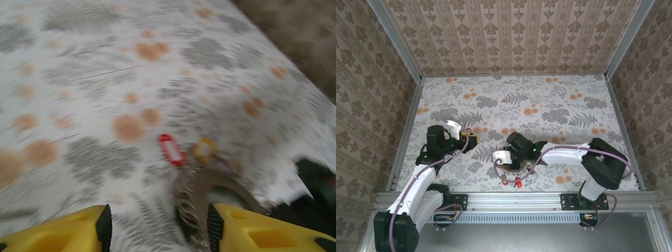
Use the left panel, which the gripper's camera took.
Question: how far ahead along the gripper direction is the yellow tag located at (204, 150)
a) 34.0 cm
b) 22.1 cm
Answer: b

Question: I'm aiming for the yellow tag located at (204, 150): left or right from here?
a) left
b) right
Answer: b

